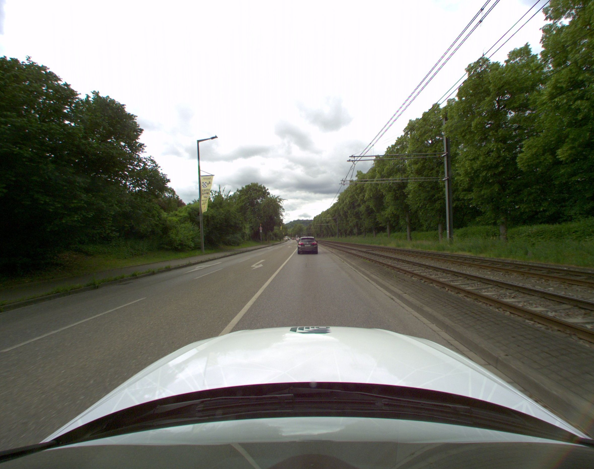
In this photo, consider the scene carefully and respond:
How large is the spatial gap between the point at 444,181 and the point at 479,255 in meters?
10.4

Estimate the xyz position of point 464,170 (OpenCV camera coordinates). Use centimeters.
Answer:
(1204, -456, 1707)

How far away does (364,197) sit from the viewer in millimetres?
46117

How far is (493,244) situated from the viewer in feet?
48.0

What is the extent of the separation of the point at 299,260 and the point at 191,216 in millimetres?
16180

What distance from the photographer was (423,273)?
9.44 metres

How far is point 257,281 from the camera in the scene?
832cm

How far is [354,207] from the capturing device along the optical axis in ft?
183

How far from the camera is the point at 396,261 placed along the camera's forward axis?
1380 centimetres

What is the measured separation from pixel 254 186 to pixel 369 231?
3053 cm

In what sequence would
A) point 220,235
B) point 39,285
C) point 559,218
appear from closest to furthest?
point 39,285 → point 559,218 → point 220,235

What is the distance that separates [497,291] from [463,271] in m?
3.08

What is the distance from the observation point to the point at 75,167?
9103mm

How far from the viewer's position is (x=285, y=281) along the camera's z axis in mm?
8180

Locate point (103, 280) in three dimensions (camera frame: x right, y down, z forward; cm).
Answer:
(-711, 170, 935)

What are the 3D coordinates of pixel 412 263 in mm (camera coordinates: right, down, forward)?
(5819, 1423, 12029)

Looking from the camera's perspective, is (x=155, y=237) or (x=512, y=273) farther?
(x=155, y=237)

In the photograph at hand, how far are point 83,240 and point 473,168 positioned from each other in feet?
83.6

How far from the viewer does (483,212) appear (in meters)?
21.0

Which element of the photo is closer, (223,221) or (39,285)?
(39,285)

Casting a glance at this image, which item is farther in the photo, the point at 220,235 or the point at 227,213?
the point at 220,235

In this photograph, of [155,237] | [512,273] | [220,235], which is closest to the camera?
[512,273]

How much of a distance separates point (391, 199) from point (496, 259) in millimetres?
21733
